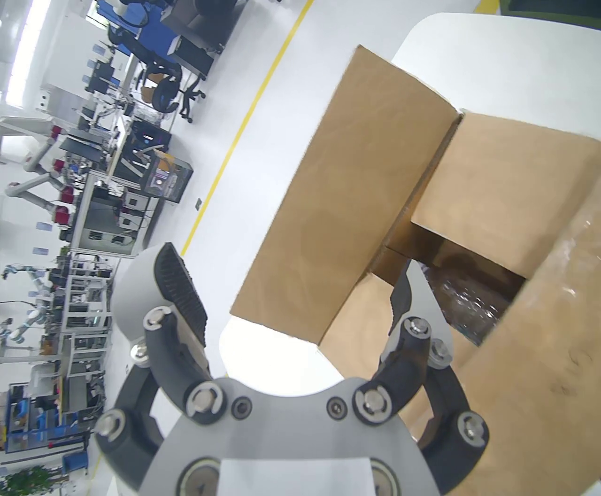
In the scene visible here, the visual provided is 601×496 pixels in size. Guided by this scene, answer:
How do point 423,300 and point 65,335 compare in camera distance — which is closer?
point 423,300

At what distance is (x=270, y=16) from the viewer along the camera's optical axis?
224.8 centimetres

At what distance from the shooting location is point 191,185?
2.573 m

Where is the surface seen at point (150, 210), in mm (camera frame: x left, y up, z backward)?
(1917, 542, -2969)

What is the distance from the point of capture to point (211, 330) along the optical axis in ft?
5.846

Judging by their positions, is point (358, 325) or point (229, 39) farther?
point (229, 39)

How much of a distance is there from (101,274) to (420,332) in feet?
18.403

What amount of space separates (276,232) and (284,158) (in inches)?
59.21

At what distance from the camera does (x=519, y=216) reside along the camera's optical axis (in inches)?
7.75

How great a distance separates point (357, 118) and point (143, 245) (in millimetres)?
3800

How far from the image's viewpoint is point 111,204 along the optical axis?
295.7 centimetres

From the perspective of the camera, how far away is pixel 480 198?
22.1 centimetres

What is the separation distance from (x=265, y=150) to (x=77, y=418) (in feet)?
16.725

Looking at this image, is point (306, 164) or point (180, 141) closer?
point (306, 164)

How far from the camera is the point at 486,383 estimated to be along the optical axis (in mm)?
175

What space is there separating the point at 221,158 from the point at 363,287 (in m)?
2.320

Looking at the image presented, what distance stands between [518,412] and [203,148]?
3.016 metres

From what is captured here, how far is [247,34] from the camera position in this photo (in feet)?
8.127

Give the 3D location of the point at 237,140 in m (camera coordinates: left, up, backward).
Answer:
(0.523, 1.040, -2.103)

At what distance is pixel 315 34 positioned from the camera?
1.644 meters

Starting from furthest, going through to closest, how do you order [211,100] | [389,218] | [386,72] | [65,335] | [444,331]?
[65,335], [211,100], [389,218], [386,72], [444,331]

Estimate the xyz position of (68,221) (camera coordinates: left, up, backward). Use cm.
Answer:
(288.5, 36.6, -271.6)

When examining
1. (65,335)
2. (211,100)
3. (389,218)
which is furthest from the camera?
(65,335)
